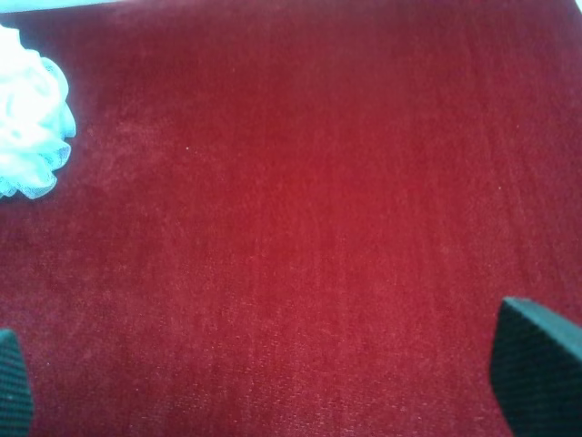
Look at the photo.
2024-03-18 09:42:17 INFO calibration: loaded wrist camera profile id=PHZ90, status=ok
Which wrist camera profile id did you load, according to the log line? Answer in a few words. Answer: PHZ90
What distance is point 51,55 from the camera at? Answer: 0.549 m
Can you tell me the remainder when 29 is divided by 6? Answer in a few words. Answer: The remainder is 5
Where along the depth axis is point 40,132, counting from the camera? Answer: 0.418 m
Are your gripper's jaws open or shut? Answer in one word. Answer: Open
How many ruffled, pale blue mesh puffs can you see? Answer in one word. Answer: One
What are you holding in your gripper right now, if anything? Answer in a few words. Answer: Nothing at all
